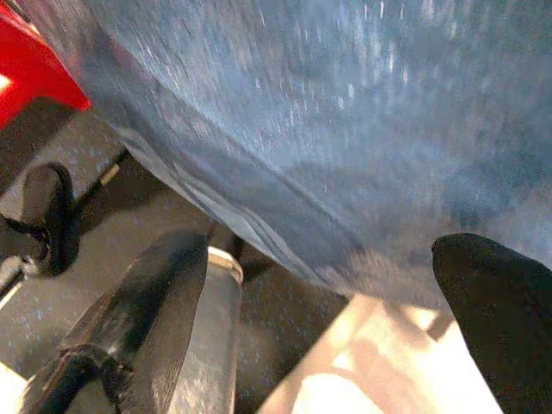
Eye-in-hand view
Comparing pixel <360, 103> with pixel <142, 215>, the object at greater depth is pixel <142, 215>.
Pixel <454, 235> has a depth from the camera of ninety-five millimetres.
The distance from the camera to pixel <101, 199> minus the distance to pixel <308, 131> comes out to four hundred ninety-six millimetres.
The distance between the camera and pixel <171, 370> comes out to seventy-three millimetres.
